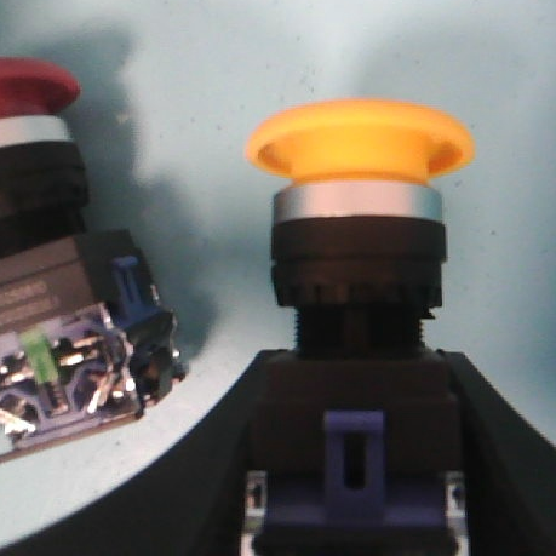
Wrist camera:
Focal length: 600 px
To tow the red cap seen at (15,86) toward the nearer side edge of the picture, do you pull it left? Answer: yes
If the gripper were lined up over the red cap seen at (15,86) but meant to reach the yellow button seen at (337,138), which way should it shift in the image, left or right? Answer: right
